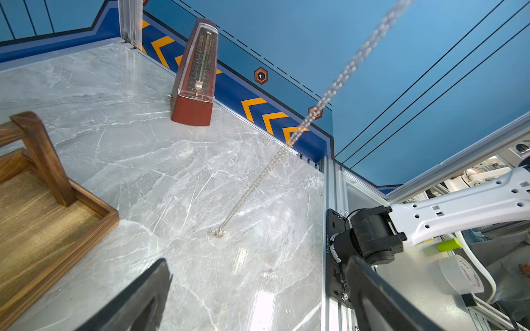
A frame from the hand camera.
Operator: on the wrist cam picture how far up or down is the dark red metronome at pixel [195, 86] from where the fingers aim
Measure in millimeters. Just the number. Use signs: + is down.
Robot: -44
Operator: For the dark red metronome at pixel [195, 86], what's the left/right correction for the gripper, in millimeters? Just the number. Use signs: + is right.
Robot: -138
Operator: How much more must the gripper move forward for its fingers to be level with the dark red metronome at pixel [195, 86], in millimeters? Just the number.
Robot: 370
